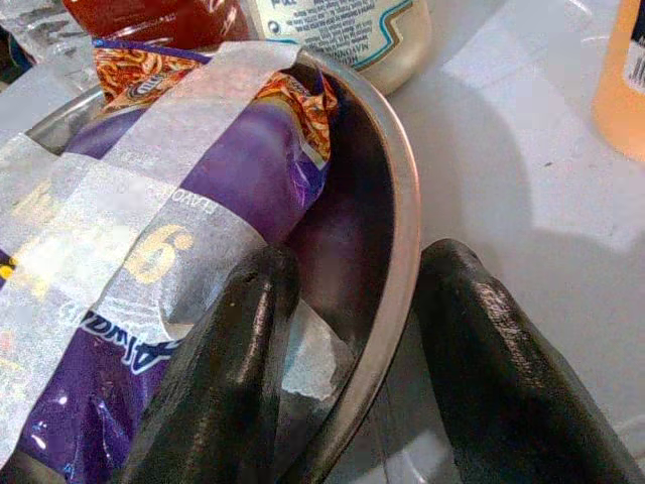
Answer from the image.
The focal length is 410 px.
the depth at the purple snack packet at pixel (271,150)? 112 millimetres.
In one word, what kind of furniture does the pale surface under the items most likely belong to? Table
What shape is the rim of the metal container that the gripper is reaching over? Round and curved
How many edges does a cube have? Twelve edges
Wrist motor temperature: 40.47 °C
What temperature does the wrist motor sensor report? 40.47 °C
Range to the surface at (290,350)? 98 millimetres.
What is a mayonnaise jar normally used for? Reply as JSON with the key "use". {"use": "storing mayonnaise"}
